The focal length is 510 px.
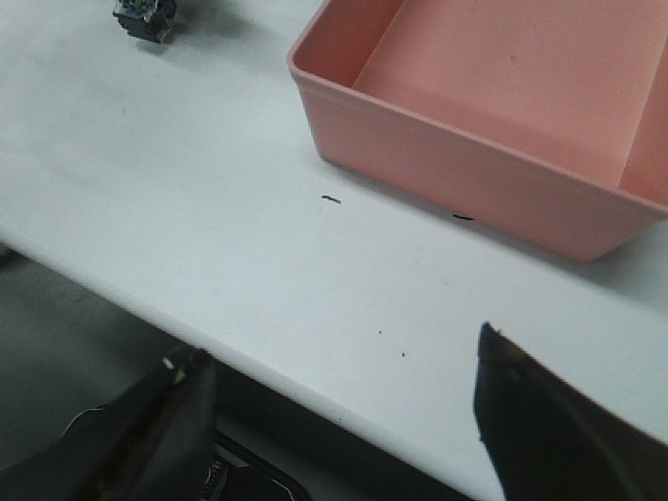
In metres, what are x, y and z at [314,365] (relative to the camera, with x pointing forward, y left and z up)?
(0.337, 0.010, -0.083)

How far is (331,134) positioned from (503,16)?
0.701ft

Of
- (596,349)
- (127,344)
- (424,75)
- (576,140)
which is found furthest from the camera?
(127,344)

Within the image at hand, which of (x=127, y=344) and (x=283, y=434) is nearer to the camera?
(x=283, y=434)

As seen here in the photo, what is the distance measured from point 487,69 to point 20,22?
0.419 m

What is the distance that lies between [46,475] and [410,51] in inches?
16.95

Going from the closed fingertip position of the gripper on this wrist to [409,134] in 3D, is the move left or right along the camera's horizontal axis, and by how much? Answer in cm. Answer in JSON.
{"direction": "right", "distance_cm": 4.5}

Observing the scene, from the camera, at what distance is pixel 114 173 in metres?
0.402

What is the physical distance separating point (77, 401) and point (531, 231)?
3.510 ft

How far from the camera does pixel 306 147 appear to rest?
40.7 cm

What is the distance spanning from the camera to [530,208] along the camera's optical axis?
0.322 meters

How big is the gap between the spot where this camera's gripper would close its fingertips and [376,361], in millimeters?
227

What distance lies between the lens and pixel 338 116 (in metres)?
0.331

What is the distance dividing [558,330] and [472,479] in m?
0.111

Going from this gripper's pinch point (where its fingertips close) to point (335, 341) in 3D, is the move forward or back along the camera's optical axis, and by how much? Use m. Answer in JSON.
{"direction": "forward", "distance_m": 0.226}

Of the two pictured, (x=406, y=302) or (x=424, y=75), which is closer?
(x=406, y=302)

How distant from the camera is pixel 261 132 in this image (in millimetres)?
415

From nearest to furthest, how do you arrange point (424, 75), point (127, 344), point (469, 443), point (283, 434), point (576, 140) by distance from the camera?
point (469, 443) < point (576, 140) < point (424, 75) < point (283, 434) < point (127, 344)

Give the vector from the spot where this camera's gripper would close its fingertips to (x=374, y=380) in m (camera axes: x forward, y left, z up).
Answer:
(0.215, -0.025, -0.060)

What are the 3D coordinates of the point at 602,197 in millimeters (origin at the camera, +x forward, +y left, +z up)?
(279, -146, 22)

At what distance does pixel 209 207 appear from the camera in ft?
1.272

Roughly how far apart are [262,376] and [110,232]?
0.519 ft

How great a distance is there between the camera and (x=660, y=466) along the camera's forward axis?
65 millimetres

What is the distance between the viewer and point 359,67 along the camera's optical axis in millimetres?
426

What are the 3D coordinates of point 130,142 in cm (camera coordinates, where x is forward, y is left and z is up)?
(41.4, 16.0, 7.7)

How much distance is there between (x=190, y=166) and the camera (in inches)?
15.88

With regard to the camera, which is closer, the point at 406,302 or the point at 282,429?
the point at 406,302
